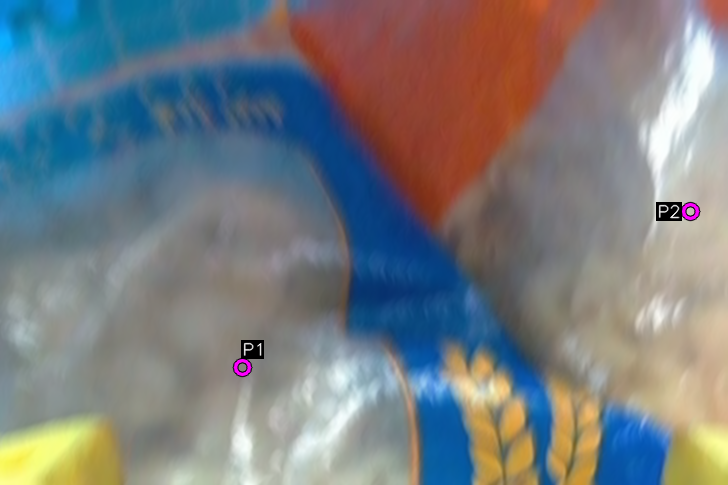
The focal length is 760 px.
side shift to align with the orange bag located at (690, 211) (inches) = right: 2.7
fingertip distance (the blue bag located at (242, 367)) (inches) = 2.2
